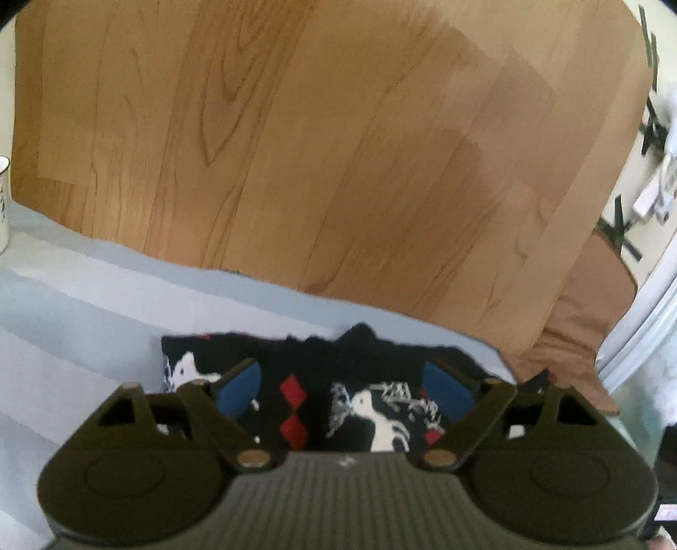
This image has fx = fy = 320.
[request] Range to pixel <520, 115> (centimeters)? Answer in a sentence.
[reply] The camera is 25.1 cm from pixel <520, 115>.
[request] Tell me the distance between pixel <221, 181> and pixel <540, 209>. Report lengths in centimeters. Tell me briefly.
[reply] Close to 35.6 cm.
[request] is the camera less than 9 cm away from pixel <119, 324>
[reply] No.
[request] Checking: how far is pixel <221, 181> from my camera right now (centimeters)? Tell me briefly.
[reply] Looks like 26.7 cm.
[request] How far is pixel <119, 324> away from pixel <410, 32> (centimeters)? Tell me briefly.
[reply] Somewhere around 33.9 cm.
